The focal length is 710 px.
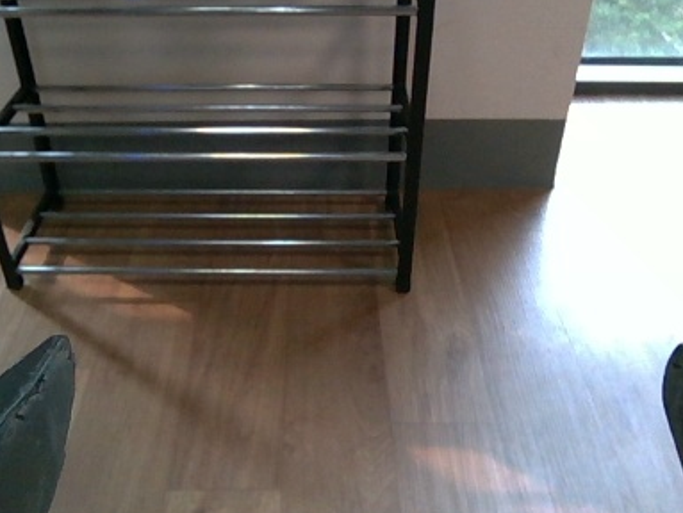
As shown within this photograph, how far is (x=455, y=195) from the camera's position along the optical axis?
107.9 centimetres

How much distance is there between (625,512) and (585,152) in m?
0.691

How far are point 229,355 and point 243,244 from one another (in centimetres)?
19.0

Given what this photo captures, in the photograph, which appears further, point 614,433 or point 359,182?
point 359,182

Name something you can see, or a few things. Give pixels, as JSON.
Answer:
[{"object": "shoe rack", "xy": [205, 105]}]

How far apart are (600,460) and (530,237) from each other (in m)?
0.363

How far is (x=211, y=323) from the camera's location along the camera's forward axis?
0.836 metres

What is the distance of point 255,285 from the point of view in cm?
89.1

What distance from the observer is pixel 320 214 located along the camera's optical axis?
40.09 inches

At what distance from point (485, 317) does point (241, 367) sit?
0.956ft

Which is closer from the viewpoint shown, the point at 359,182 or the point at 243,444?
the point at 243,444

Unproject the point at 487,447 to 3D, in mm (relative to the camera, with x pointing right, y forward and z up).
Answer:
(141, 709, -185)

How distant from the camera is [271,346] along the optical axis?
0.810m

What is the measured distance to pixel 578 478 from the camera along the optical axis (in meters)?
0.685

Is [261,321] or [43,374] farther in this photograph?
[261,321]

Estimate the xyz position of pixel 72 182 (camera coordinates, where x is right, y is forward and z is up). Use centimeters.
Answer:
(-42.5, 109.8, 11.7)

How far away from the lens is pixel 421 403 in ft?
2.460

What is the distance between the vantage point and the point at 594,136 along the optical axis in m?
1.247
